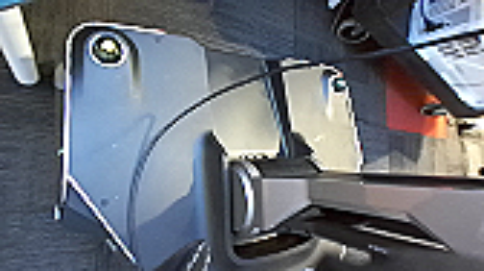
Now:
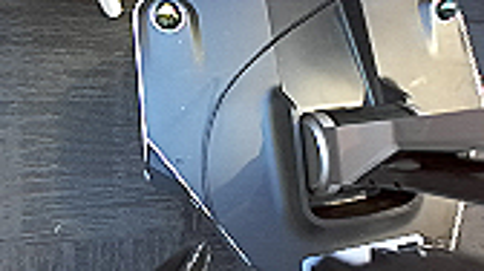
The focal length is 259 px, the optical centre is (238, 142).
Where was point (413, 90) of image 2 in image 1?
[315, 145]
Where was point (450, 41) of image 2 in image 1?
[340, 109]
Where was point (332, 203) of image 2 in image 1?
[251, 240]
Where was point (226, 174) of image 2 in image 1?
[154, 216]
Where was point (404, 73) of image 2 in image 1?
[310, 130]
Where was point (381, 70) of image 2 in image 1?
[294, 127]
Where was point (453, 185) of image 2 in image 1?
[346, 235]
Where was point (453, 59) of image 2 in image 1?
[342, 122]
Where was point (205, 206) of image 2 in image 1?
[130, 252]
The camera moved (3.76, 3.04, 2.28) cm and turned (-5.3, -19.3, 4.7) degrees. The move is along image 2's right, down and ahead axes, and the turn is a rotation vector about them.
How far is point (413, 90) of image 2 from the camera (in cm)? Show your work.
Match in image 1: (315, 145)
Lens distortion: small
Corrected for the turn = (315, 145) rotated by (5.3, 19.3, -4.7) degrees = (425, 108)
Disparity in y = 108 − 90 = 18 px
Pixels from centre = 108 − 142 = -34 px
Depth = (focal length × move down − pixels from centre × move ahead) ÷ disparity = (259 × 3.04 − (-34) × 2.28) ÷ 18 = (787.36 − (-77.52)) ÷ 18 = 864.88 ÷ 18 = 48.0 cm
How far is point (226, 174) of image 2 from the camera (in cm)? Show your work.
Match in image 1: (154, 216)
Lens distortion: small
Corrected for the turn = (154, 216) rotated by (5.3, 19.3, -4.7) degrees = (250, 191)
Disparity in x = 250 − 226 = 24 px
Pixels from centre = 250 − 238 = 12 px
Depth = (focal length × move right − pixels from centre × move ahead) ÷ disparity = (259 × 3.76 − 12 × 2.28) ÷ 24 = (973.84 − 27.36) ÷ 24 = 946.48 ÷ 24 = 39.4 cm
